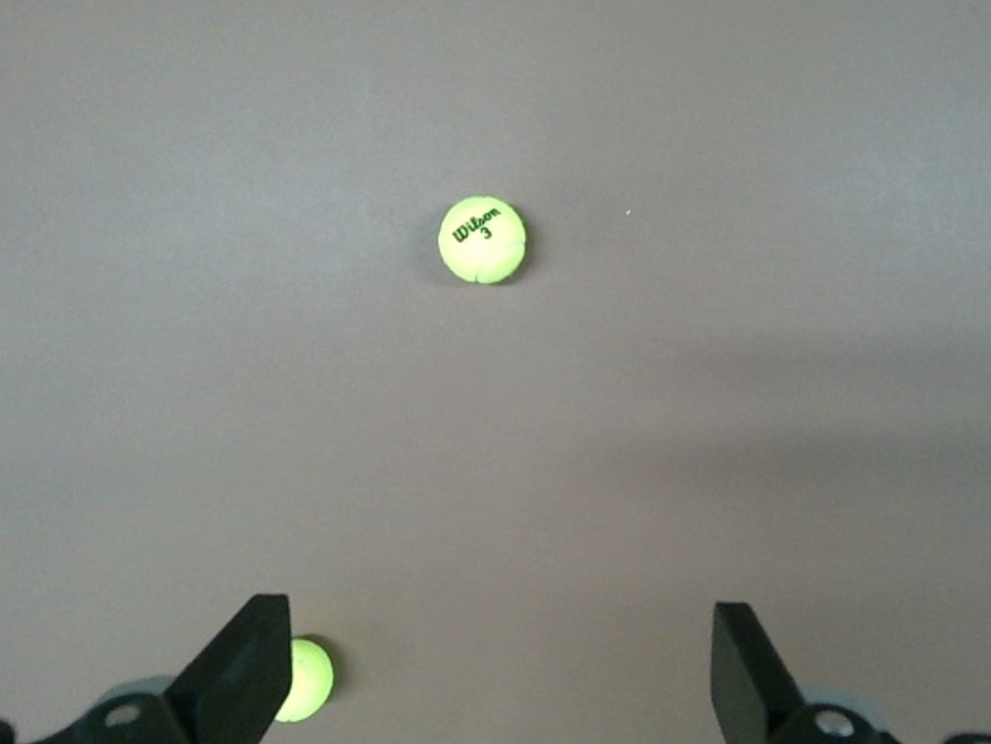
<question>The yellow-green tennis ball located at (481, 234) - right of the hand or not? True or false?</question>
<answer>false</answer>
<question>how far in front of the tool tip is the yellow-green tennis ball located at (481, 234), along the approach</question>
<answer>39.8 centimetres</answer>
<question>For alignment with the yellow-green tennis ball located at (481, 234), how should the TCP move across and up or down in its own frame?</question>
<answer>left by 4.1 centimetres, up by 13.2 centimetres</answer>
